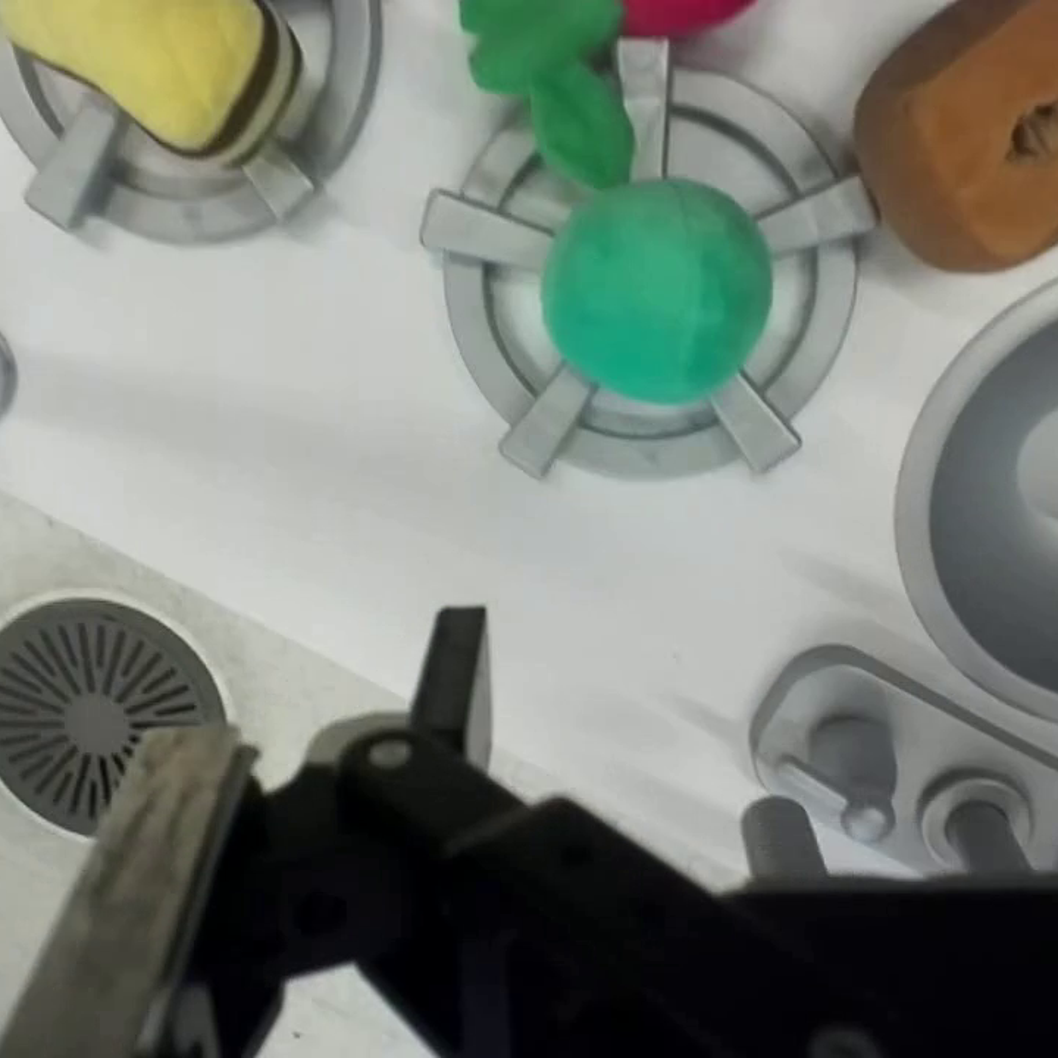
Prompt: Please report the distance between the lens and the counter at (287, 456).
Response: 39.9 centimetres

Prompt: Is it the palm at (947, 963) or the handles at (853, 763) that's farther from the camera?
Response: The handles

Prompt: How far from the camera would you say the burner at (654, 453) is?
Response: 37.4 centimetres

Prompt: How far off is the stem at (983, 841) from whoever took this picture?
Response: 37.1 centimetres

